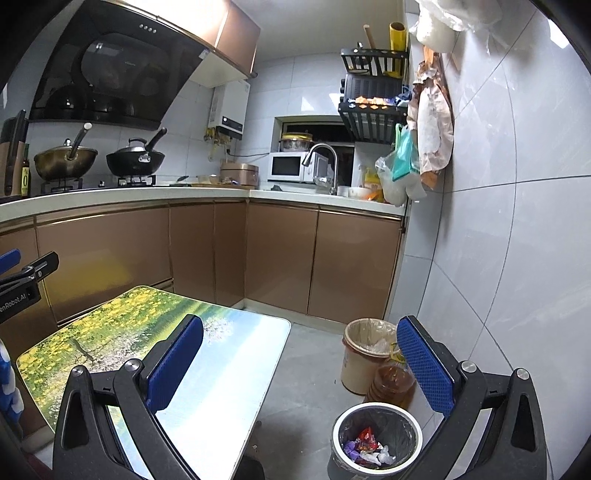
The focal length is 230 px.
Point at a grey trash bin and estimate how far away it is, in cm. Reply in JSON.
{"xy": [395, 427], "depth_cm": 48.2}
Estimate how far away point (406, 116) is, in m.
0.93
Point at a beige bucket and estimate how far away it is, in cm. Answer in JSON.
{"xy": [362, 362], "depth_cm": 79.6}
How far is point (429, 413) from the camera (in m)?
0.45
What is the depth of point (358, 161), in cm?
161.1
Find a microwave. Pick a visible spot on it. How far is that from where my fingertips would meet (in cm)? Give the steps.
Where the fingertips would meet: at (301, 313), depth: about 12.9 cm
Microwave: at (286, 167), depth: about 178.5 cm
Forward = object depth - fingertip depth = 178.5 - 12.9 = 165.6 cm
Right of the fingertips: about -11.2 cm
Down from the fingertips: about -72.4 cm
Total distance = sqrt(forward^2 + right^2 + down^2) = sqrt(165.6^2 + (-11.2)^2 + (-72.4)^2) = 181.1 cm
